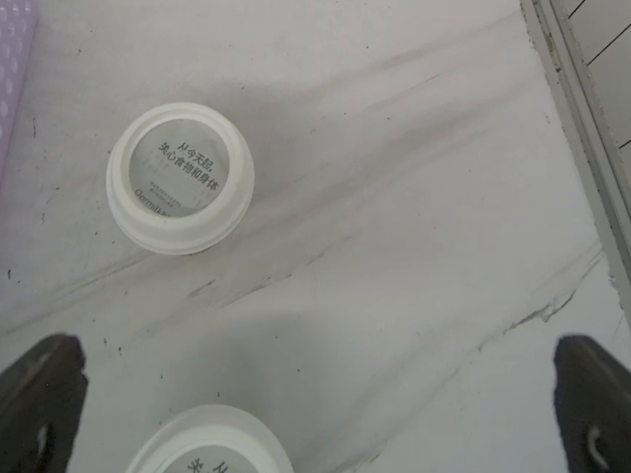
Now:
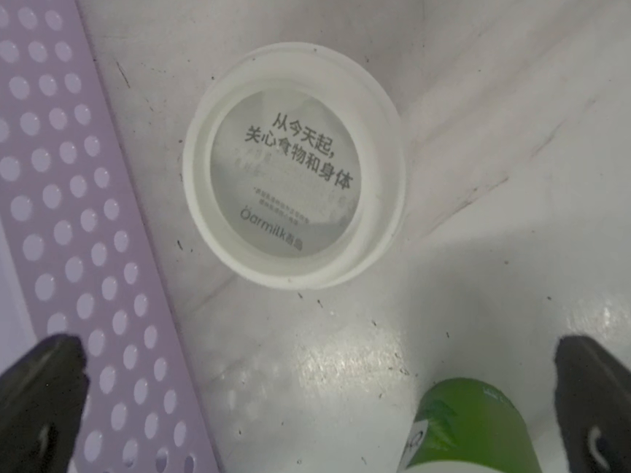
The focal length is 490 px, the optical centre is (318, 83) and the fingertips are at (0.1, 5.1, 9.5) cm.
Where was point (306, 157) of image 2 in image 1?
[193, 169]
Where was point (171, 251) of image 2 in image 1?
out of view
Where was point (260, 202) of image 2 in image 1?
[150, 189]
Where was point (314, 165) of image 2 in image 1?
[196, 174]
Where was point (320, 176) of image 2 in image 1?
[198, 180]
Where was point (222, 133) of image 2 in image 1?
[146, 138]
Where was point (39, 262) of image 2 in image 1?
out of view
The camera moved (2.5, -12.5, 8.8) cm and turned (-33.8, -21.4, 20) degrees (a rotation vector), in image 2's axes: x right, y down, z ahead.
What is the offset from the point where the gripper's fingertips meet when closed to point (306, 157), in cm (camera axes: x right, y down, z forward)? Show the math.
In image 1: (193, 169)
Lens distortion: small
Corrected for the turn = (193, 169) rotated by (33.8, 21.4, -20) degrees = (363, -123)
Disparity in y = -123 - 157 = -280 px
Pixels from centre = -123 - 83 = -206 px
Depth = (focal length · move down - pixels from centre · move ahead) / disparity = (490 · (-12.5) - (-206) · 8.8) / (-280) = (-6125 - (-1812.8)) / (-280) = -4312.2 / (-280) = 15.4 cm
Right of the camera = (x - centre x) · depth / focal length = (306 - 318) · 15.4 / 490 = -0.4 cm
Down from the camera = (y - centre y) · depth / focal length = (157 - 83) · 15.4 / 490 = 2.3 cm
From the fingertips = (right, down, depth) - fingertips = (-0.4, 2.3, 15.4) - (0.1, 5.1, 9.5) = (-0.5, -2.8, 5.9) cm
Between the fingers? no
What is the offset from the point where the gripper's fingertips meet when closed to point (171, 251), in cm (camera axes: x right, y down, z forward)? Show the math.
In image 1: out of view, so can't triangulate
Estimated depth ≈ 25.0 cm
Right of the camera ≈ -7.5 cm
Down from the camera ≈ 8.0 cm
From the fingertips = (right, down, depth) - fingertips = (-7.5, 8.0, 25.0) - (0.1, 5.1, 9.5) = (-7.6, 2.9, 15.5) cm
Between the fingers? no
